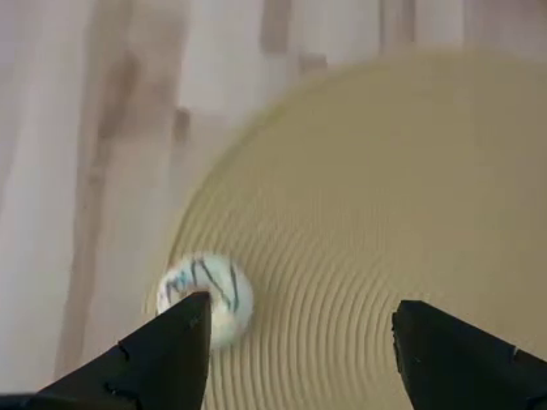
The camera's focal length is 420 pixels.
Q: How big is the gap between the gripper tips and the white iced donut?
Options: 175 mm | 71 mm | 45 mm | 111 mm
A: 111 mm
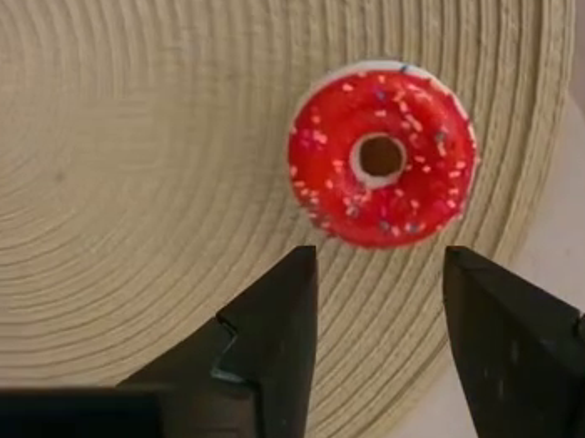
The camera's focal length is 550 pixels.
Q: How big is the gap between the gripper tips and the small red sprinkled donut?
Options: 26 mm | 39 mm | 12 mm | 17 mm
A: 39 mm
